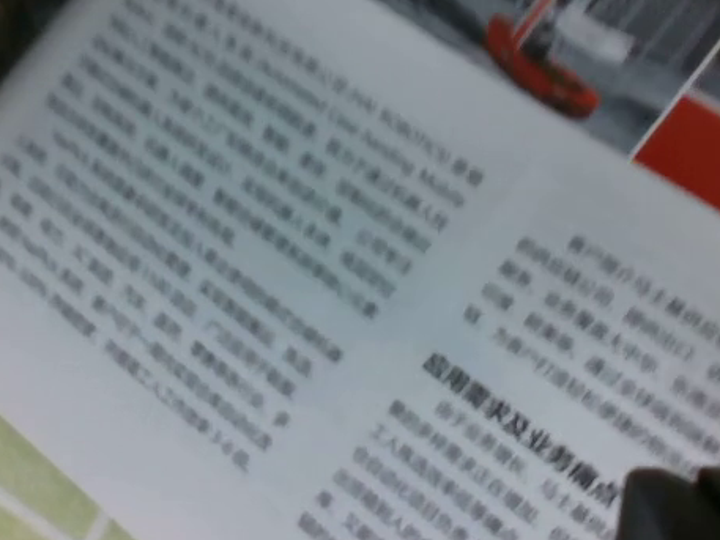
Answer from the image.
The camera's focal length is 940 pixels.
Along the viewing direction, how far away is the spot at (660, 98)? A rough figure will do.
roughly 17 cm
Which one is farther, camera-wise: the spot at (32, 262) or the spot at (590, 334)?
the spot at (32, 262)
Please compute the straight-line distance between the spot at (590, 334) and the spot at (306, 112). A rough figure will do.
roughly 7 cm
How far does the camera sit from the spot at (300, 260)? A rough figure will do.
roughly 18 cm
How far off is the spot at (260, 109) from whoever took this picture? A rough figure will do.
roughly 19 cm
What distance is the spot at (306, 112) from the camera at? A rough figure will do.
roughly 18 cm
